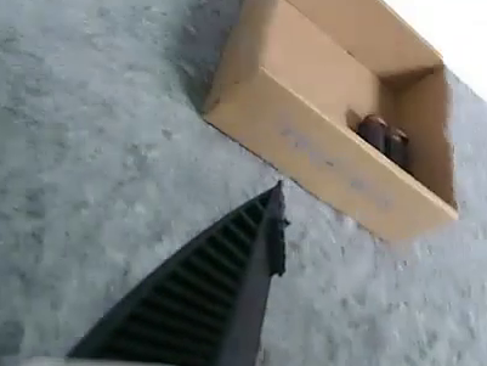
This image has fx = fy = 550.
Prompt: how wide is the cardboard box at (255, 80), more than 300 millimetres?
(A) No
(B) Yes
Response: A

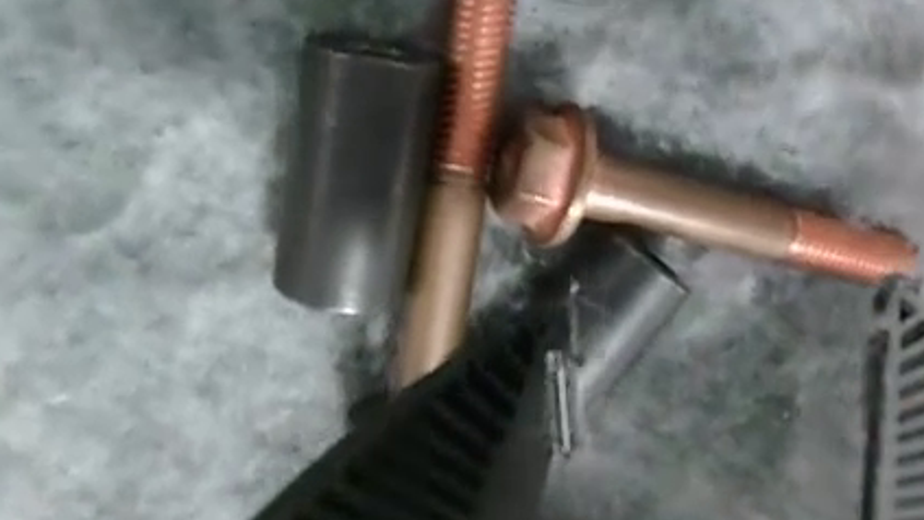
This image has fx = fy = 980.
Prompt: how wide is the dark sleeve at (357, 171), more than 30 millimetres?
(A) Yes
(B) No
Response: B

